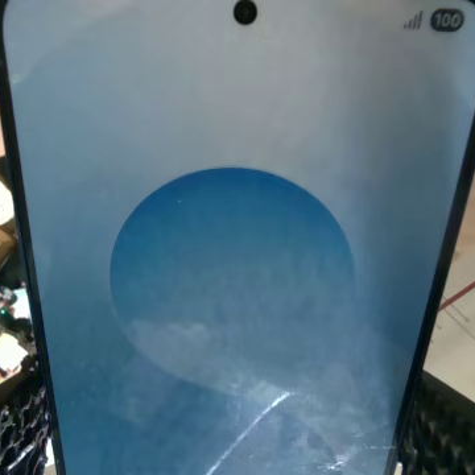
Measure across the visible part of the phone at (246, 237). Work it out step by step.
Real size ≈ 7.4 cm
Edge pixels: (20, 237), (455, 237)
Size in pixels = 455 - 20 = 435 px
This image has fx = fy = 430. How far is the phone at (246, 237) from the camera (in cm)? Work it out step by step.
Distance = focal length × real size / size in pixels = 430 × 7.4 / 435 = 7.3 cm
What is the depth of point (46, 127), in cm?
6.7
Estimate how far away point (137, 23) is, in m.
0.062
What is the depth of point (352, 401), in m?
0.085
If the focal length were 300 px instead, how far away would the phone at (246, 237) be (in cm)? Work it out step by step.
Distance = focal length × real size / size in pixels = 300 × 7.4 / 435 = 5.1 cm
